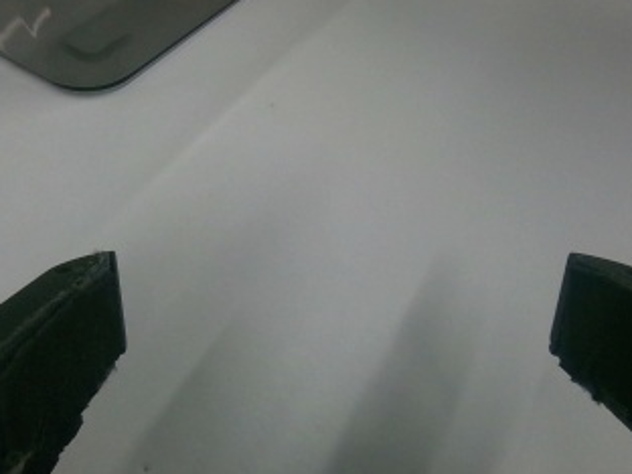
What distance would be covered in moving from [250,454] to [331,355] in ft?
0.113

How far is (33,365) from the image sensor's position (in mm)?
61

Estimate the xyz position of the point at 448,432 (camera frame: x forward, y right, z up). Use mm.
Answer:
(122, 37, -54)

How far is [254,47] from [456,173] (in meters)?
0.105

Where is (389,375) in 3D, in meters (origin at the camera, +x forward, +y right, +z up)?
(0.128, 0.021, -0.040)

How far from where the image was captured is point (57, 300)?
69mm

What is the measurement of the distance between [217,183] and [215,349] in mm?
60

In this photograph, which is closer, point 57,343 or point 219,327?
point 57,343

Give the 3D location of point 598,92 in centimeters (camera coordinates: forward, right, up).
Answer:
(21.3, 13.4, 6.9)

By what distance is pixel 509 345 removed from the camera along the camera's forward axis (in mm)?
138

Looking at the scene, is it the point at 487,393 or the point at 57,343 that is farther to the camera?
the point at 487,393

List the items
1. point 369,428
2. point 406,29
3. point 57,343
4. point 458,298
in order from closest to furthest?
point 57,343 < point 369,428 < point 458,298 < point 406,29

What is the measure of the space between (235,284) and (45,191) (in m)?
0.074

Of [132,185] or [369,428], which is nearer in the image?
[369,428]

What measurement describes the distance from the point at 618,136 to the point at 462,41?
0.275 ft

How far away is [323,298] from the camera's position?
13.8cm

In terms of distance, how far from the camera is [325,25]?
0.214 m

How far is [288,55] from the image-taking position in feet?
0.649

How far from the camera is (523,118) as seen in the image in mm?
196

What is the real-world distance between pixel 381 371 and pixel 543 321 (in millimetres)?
58

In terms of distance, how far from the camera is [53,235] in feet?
0.447

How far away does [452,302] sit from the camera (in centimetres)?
14.3

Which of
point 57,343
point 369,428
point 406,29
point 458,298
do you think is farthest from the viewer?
point 406,29
